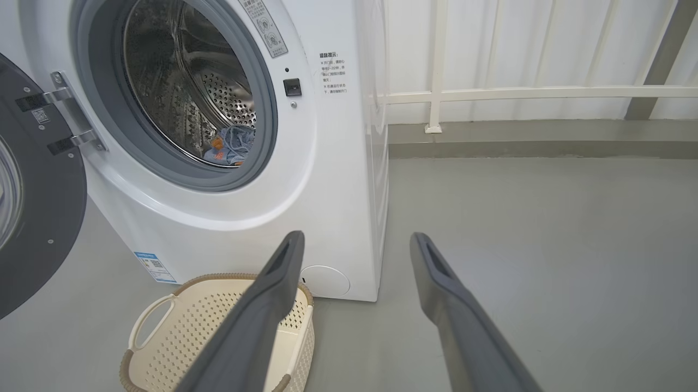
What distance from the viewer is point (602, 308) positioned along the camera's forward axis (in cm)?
49.7

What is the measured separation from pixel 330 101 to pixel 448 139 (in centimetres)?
86.9

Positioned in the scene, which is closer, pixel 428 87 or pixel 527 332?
pixel 527 332

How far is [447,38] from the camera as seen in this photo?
39.70 inches

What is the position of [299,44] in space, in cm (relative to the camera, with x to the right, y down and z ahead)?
(-5.9, -17.8, 31.6)

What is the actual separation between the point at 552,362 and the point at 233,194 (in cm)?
60.7

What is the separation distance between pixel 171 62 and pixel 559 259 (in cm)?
101.7

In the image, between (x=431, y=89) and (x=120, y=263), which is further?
(x=431, y=89)

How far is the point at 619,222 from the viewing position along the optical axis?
0.678 m

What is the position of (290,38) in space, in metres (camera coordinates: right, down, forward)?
(-0.069, -0.185, 0.315)

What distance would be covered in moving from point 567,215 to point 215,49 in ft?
3.308

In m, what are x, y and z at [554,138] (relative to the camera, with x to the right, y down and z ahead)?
(0.773, -0.215, 1.000)

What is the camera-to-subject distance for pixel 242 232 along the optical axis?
0.496m

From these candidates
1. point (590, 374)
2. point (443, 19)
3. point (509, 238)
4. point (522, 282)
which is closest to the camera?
point (590, 374)

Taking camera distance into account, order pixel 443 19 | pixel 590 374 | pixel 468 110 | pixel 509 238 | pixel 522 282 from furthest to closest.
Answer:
pixel 468 110 → pixel 443 19 → pixel 509 238 → pixel 522 282 → pixel 590 374

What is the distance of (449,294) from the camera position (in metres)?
0.075

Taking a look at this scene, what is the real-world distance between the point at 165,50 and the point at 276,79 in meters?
0.453

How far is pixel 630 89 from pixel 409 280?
113.1 centimetres

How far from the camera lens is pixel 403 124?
124.7cm

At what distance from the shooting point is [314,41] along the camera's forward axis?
301 mm

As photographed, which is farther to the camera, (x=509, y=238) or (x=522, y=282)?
(x=509, y=238)

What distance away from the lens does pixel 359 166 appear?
14.89 inches

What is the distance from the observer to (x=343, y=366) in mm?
467
